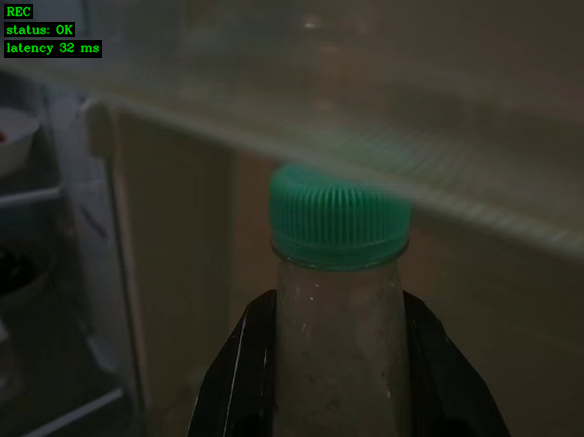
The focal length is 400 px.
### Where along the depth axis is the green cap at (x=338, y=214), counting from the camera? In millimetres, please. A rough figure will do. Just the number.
69

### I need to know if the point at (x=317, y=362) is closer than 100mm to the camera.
yes

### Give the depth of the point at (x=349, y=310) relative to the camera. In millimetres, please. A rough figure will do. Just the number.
73

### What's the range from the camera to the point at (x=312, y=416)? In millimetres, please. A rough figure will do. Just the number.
78

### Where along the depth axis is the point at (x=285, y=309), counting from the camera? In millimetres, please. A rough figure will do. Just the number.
79

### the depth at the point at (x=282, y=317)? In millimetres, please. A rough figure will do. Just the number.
80

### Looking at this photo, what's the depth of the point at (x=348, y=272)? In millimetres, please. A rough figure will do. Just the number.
71

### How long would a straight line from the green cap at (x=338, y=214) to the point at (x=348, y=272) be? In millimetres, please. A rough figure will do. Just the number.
11

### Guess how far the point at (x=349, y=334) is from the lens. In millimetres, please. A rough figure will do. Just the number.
74

